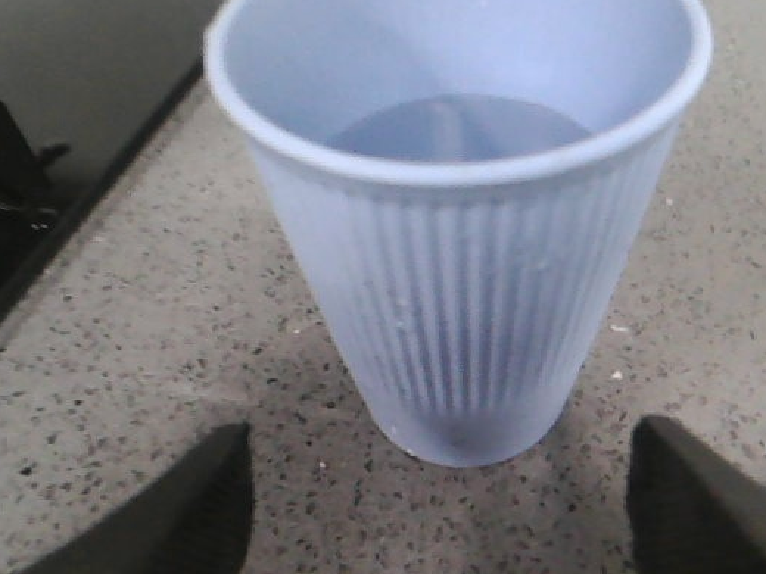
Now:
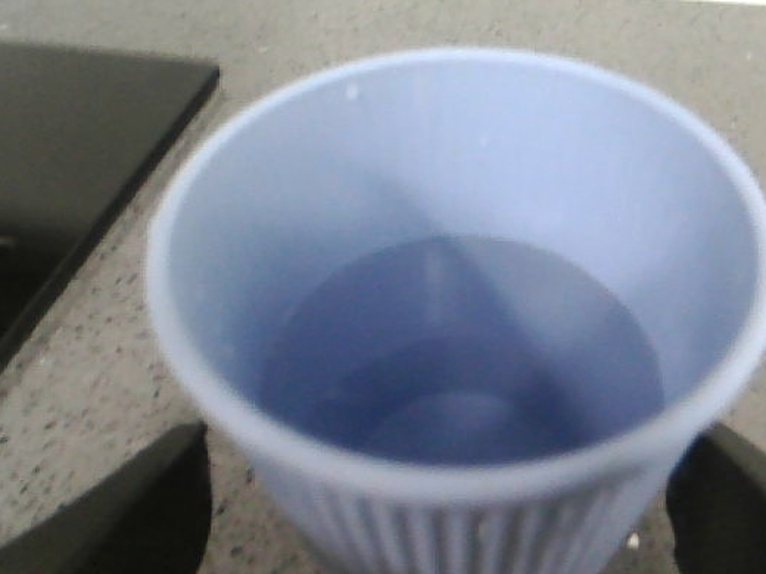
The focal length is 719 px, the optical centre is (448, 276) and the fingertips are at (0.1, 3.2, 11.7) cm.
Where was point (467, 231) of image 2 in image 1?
[470, 90]
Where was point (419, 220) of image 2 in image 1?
[429, 78]
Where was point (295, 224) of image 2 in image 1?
[321, 68]
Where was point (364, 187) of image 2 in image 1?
[381, 43]
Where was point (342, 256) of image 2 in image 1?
[361, 108]
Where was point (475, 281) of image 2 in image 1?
[475, 135]
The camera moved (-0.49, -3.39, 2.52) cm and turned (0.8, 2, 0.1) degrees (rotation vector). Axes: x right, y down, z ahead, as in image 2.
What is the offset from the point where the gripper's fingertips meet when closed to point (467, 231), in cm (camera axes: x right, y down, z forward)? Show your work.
Same point in image 1: (470, 90)
Lens distortion: small
Corrected for the turn = (470, 90) rotated by (-0.8, -2, -0.1) degrees = (445, 101)
Parallax in y = 101 - 231 = -130 px
Pixels from centre = 101 - 276 = -175 px
Depth = (focal length * move down - pixels from centre * move ahead) / parallax = (719 * (-3.39) - (-175) * 2.52) / (-130) = (-2437.41 - (-441)) / (-130) = -1996.41 / (-130) = 15.4 cm
Right of the camera = (x - centre x) * depth / focal length = (467 - 448) * 15.4 / 719 = 0.4 cm
Down from the camera = (y - centre y) * depth / focal length = (231 - 276) * 15.4 / 719 = -1.0 cm
Offset = (right, down, depth) - fingertips = (0.4, -1.0, 15.4) - (0.1, 3.2, 11.7) = (0.3, -4.2, 3.7) cm
Between the fingers? no
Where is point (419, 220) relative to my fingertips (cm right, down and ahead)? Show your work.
Same point in image 1: (429, 78)
Lens distortion: small
Corrected for the turn = (429, 78) rotated by (-0.8, -2, -0.1) degrees = (404, 89)
Parallax in y = 89 - 220 = -131 px
Pixels from centre = 89 - 276 = -187 px
Depth = (focal length * move down - pixels from centre * move ahead) / parallax = (719 * (-3.39) - (-187) * 2.52) / (-131) = (-2437.41 - (-471.24)) / (-131) = -1966.17 / (-131) = 15.0 cm
Right of the camera = (x - centre x) * depth / focal length = (419 - 448) * 15.0 / 719 = -0.6 cm
Down from the camera = (y - centre y) * depth / focal length = (220 - 276) * 15.0 / 719 = -1.2 cm
Offset = (right, down, depth) - fingertips = (-0.6, -1.2, 15.0) - (0.1, 3.2, 11.7) = (-0.7, -4.4, 3.3) cm
Between the fingers? no
